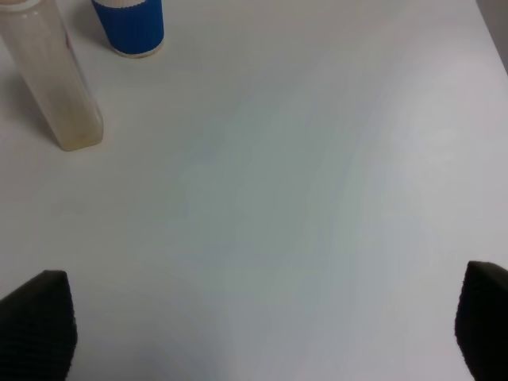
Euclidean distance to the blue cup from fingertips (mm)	407
